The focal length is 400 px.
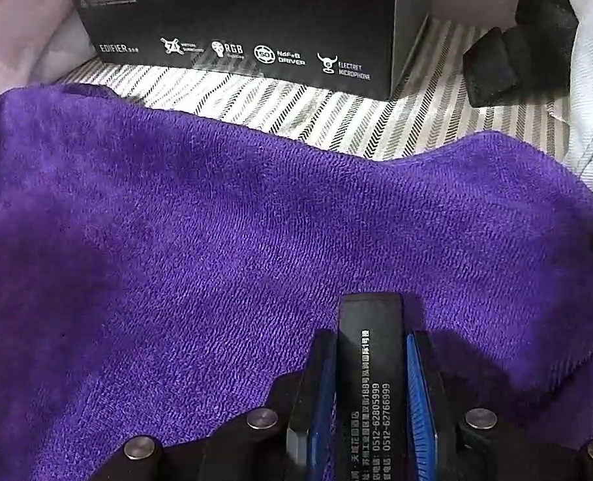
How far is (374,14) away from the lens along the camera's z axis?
14.1cm

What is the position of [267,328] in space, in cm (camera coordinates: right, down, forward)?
(-1.0, 3.0, 13.4)

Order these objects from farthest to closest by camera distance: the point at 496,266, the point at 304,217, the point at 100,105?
the point at 100,105 > the point at 304,217 > the point at 496,266

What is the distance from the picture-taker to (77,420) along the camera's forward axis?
13.0 cm

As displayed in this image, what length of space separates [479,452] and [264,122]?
0.165m

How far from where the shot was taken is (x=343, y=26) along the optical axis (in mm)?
153

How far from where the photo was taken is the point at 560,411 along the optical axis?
8.3 centimetres

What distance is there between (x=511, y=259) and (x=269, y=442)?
0.083m

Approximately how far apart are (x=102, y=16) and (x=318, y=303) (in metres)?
0.217

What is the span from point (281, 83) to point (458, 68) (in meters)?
0.095

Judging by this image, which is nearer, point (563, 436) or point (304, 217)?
point (563, 436)

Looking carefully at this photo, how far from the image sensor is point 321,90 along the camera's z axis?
193 millimetres

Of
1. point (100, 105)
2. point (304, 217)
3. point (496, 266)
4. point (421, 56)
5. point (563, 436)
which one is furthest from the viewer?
point (421, 56)

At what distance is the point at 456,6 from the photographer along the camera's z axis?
0.667 feet

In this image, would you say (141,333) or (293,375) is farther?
(141,333)

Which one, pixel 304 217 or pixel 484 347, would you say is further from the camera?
pixel 304 217

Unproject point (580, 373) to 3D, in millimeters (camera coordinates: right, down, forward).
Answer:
(73, 36, 82)

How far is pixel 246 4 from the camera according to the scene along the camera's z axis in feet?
0.530

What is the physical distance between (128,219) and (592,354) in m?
0.177

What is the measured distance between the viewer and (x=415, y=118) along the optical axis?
177 mm

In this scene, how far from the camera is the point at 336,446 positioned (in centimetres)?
10.4

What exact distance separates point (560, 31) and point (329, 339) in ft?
0.585

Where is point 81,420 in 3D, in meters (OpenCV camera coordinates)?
(-0.087, 0.068, 0.130)
